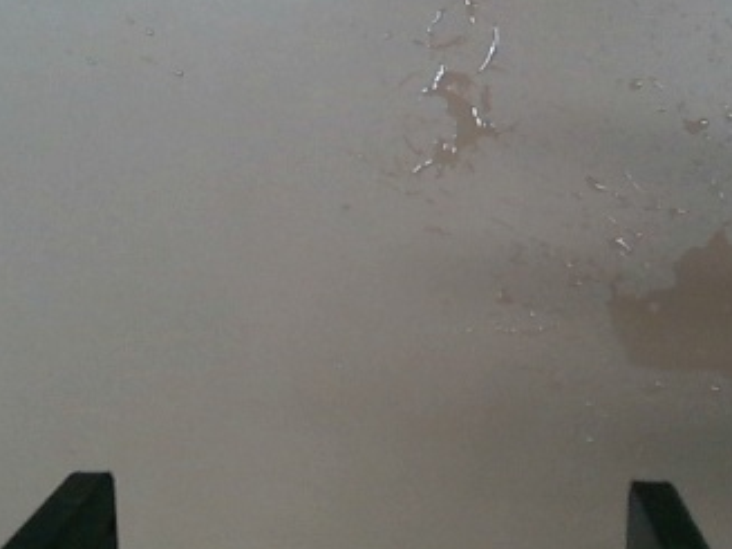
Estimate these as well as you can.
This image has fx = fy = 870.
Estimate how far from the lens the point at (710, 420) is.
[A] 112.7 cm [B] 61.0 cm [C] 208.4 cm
B
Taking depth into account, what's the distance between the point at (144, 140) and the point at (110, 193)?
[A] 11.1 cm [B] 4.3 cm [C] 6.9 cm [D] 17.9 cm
B
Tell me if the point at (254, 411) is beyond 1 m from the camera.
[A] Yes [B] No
B
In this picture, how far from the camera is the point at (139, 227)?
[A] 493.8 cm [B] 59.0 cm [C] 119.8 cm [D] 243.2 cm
B
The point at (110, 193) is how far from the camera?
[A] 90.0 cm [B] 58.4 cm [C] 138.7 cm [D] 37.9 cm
B
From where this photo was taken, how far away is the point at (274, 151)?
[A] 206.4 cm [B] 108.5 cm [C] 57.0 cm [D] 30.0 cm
C
